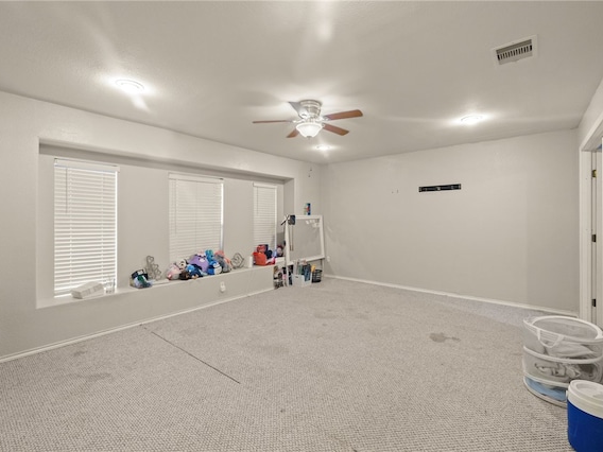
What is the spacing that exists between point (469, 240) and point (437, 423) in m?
3.68

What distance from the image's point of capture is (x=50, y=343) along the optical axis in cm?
321

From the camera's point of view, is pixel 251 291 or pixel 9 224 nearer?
pixel 9 224

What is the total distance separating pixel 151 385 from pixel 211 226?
3.06 m

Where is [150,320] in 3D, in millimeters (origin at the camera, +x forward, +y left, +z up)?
(4001, 1955, -1228)

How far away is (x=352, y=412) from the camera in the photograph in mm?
2103

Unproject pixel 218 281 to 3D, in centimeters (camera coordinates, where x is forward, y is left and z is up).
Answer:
(483, 130, -87)

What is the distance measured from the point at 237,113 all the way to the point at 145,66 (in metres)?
1.16

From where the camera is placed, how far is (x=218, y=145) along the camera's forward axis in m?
4.84

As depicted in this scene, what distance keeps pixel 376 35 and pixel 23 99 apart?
3.36 metres

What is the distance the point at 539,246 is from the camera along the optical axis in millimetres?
4382

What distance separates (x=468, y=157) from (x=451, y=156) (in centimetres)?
26

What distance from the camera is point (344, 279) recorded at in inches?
259

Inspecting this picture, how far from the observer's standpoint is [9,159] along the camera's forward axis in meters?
2.97

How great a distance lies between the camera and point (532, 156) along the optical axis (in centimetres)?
441

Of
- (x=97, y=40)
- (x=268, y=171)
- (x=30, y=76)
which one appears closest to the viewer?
(x=97, y=40)

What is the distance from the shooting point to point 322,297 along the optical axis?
5.13m

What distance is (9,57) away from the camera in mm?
2345

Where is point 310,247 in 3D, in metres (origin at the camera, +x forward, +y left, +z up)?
(6.72, -0.20, -0.48)

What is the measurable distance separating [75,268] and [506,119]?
5.54 metres

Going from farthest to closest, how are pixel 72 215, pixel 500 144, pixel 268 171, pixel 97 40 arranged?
pixel 268 171, pixel 500 144, pixel 72 215, pixel 97 40

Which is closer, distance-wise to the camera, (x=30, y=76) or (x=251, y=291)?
(x=30, y=76)
